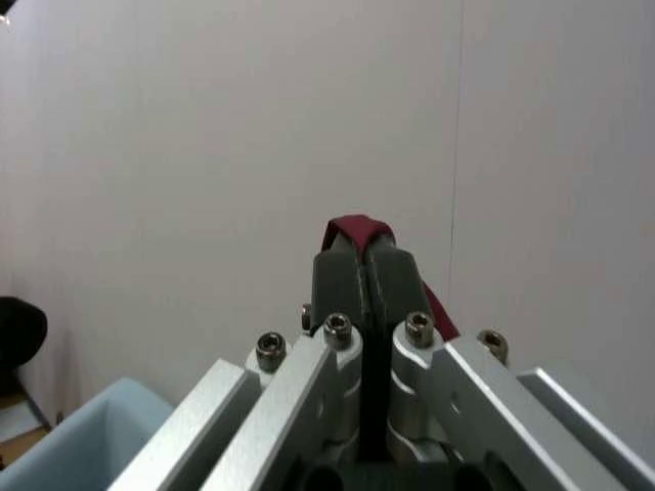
What is the distance between the camera and the spot at pixel [615, 182]?
A: 51.5in
B: 17.0in
C: 29.6in
-> B
How far from the camera would you say the spot at pixel [573, 348] is?
A: 18.6in
B: 9.9in
-> A
Distance of the spot at pixel [601, 99] from the lens?
A: 79.7in
B: 37.0in
C: 17.1in
D: 7.9in
-> C
The spot at pixel [584, 48] and the spot at pixel [76, 440]: which of them is farther from the lens?
A: the spot at pixel [584, 48]
B: the spot at pixel [76, 440]
-> B
distance from the spot at pixel [405, 164] to the spot at pixel [616, 217]?
A: 5.9in
B: 12.1in
-> B
Which of the spot at pixel [405, 164] or the spot at pixel [616, 217] is the shorter distance from the camera?
A: the spot at pixel [616, 217]
B: the spot at pixel [405, 164]
-> A
Kindly provide the distance between the spot at pixel [573, 348] and the spot at pixel [601, 99].
A: 10.2in
B: 16.4in
C: 6.3in
-> A
